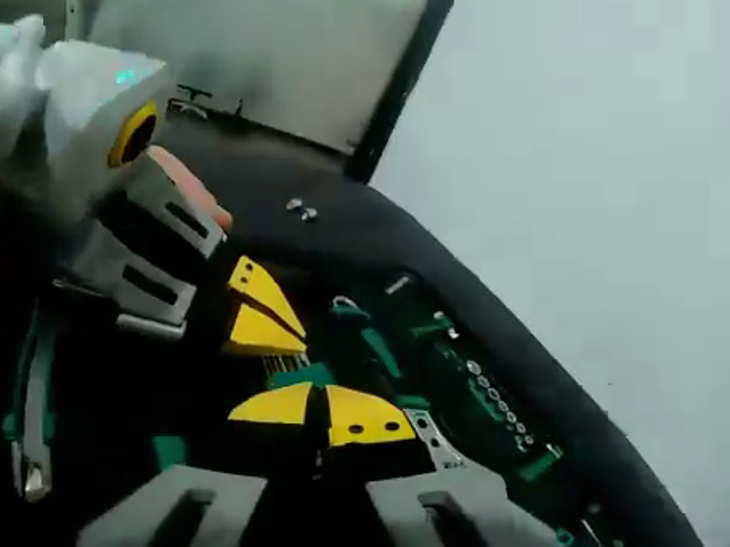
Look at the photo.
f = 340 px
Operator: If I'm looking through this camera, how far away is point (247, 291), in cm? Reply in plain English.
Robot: The estimated depth of point (247, 291) from the camera is 16.0 centimetres.
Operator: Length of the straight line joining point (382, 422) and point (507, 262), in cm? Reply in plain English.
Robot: Measured point to point, point (382, 422) and point (507, 262) are 56.0 centimetres apart.
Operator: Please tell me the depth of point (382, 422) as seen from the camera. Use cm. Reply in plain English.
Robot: The estimated depth of point (382, 422) from the camera is 8.7 centimetres.
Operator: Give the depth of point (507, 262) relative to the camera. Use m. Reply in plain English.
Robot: Point (507, 262) is at a depth of 0.583 metres.
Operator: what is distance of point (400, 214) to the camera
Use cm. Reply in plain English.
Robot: Relative to the camera, point (400, 214) sits at a depth of 72.9 centimetres.
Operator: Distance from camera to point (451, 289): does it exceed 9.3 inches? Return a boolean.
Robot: true
